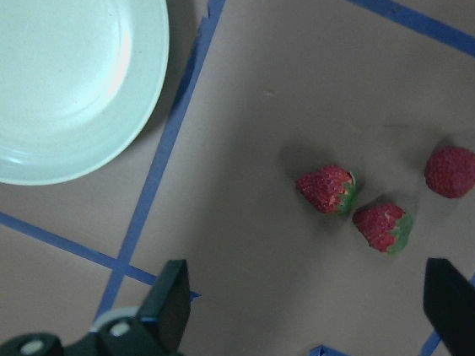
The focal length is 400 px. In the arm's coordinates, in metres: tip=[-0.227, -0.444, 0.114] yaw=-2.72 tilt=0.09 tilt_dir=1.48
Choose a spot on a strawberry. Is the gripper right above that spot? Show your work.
Strawberry: at (385, 224)
Going straight down, the gripper lands at: (304, 198)
Offset right in the picture ≈ 0.049 m
Offset up in the picture ≈ -0.015 m
Picture right, in the arm's axes = (cos(yaw), sin(yaw)) = (cos(-2.72), sin(-2.72)) = (-0.912, -0.409)
Picture up, in the arm's axes = (-sin(yaw), cos(yaw)) = (0.409, -0.912)
Move = offset right × picture right + offset up × picture up = 0.049 × (-0.912, -0.409) + (-0.015) × (0.409, -0.912) = (-0.051, -0.006) m
New position = tip + move = (-0.227, -0.444) + (-0.051, -0.006) = (-0.278, -0.450) m
Distance to move = √((-0.051)² + (-0.006)²) = 0.051 m
Lined up (within 0.02 m)? 0.051 ≥ 0.02, so no
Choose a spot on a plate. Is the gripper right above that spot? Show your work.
Plate: at (85, 41)
Going straight down, the gripper lands at: (304, 198)
Offset right in the picture ≈ -0.135 m
Offset up in the picture ≈ 0.095 m
Picture right, in the arm's axes = (cos(yaw), sin(yaw)) = (cos(-2.72), sin(-2.72)) = (-0.912, -0.409)
Picture up, in the arm's axes = (-sin(yaw), cos(yaw)) = (0.409, -0.912)
Move = offset right × picture right + offset up × picture up = -0.135 × (-0.912, -0.409) + 0.095 × (0.409, -0.912) = (0.162, -0.031) m
New position = tip + move = (-0.227, -0.444) + (0.162, -0.031) = (-0.065, -0.475) m
Distance to move = √(0.162² + (-0.031)²) = 0.165 m
Lined up (within 0.02 m)? 0.165 ≥ 0.02, so no
